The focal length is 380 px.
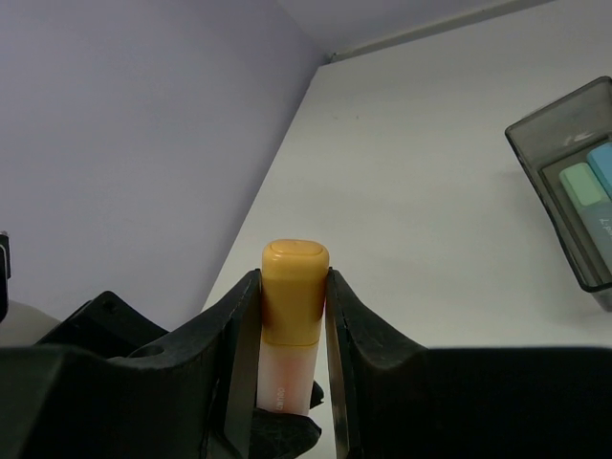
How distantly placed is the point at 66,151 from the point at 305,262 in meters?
0.560

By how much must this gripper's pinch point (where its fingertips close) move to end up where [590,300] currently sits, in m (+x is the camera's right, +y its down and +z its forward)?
(0.223, 0.034, 0.139)

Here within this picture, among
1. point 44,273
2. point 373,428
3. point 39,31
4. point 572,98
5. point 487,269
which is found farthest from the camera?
point 44,273

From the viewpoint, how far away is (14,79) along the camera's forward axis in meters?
0.497

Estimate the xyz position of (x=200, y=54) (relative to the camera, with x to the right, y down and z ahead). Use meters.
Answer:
(-0.183, -0.303, 0.638)

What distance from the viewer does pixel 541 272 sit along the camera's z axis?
0.320m

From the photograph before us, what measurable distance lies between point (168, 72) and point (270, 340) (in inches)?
23.53

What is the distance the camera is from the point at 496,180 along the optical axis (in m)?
0.385

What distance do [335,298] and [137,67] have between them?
61.1 centimetres

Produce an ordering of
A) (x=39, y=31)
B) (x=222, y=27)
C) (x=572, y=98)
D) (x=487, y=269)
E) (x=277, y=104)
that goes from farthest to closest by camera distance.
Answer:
(x=277, y=104) → (x=222, y=27) → (x=39, y=31) → (x=487, y=269) → (x=572, y=98)

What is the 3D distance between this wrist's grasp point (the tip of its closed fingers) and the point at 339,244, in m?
0.359

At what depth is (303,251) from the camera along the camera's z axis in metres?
0.132

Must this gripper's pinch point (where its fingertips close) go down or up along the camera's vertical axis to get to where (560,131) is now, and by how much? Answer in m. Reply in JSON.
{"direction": "up", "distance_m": 0.107}

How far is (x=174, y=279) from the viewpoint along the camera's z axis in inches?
26.60

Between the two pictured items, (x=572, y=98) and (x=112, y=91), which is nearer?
(x=572, y=98)

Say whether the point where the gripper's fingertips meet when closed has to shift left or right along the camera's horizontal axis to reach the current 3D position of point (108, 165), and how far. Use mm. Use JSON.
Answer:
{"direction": "left", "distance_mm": 304}

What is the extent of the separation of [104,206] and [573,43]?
645mm

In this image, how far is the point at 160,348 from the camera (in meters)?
0.077

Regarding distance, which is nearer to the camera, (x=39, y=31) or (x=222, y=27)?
(x=39, y=31)

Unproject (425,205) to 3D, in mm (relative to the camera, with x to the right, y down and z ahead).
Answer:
(135, -31, 434)

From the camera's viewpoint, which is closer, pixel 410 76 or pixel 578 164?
pixel 578 164

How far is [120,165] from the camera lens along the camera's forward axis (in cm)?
59.1

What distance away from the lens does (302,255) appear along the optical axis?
0.129 m

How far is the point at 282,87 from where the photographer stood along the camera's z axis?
0.746 m

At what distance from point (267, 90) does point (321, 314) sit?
0.665 meters

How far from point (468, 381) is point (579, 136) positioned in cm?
38.8

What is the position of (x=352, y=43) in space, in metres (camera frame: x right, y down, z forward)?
(0.086, -0.366, 0.729)
